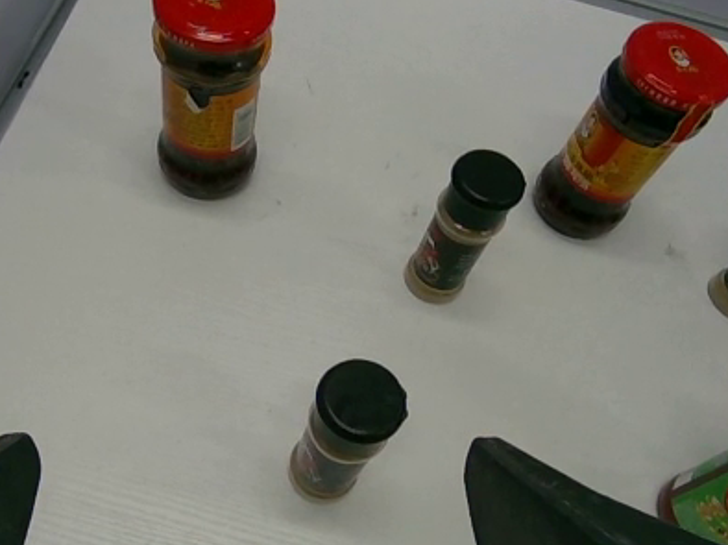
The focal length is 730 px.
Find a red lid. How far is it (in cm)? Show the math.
Pixel: (215, 4)
Edges: (154, 5), (274, 5)
Span in the image = 274 - 154 = 120 px
Actual span ≈ 6.4 cm
Distance = focal length * actual span / span in the image = 730 * 6.4 / 120 = 38.9 cm
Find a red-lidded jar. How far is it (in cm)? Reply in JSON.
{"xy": [662, 91], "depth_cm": 39.4}
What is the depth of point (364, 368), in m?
0.330
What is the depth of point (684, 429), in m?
0.452
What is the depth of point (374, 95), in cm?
55.2
